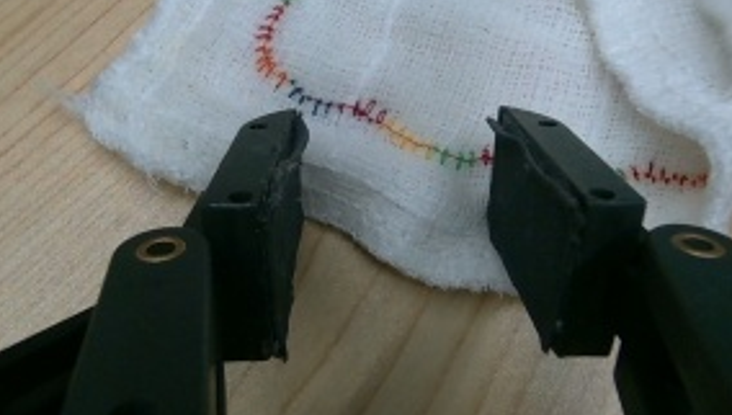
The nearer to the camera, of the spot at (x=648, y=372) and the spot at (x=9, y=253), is the spot at (x=648, y=372).
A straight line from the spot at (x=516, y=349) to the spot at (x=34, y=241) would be 9.3 cm long.
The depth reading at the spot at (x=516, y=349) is 10.4 cm.
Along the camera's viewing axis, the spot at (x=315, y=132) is 11.7 cm out.
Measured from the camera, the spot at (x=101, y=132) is 11.5 cm away.
